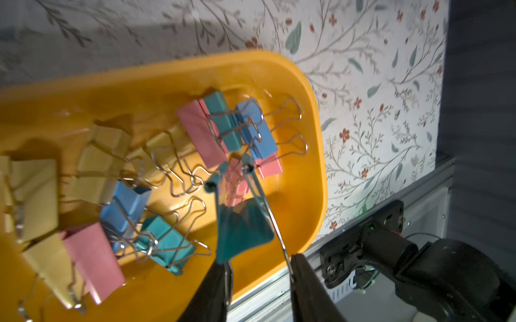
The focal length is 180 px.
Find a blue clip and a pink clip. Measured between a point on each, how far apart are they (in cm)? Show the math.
Blue clip: at (126, 207), depth ≈ 14.1 cm
Pink clip: at (86, 244), depth ≈ 12.4 cm
Gap across the image ≈ 2.5 cm
Depth gap = 14.1 − 12.4 = 1.7 cm
Straight-line distance = √(gap across the image² + depth gap²) = √(2.5² + 1.7²) = 3.0 cm
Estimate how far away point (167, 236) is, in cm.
15.5
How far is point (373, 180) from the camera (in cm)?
30.0
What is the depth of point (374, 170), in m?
0.296
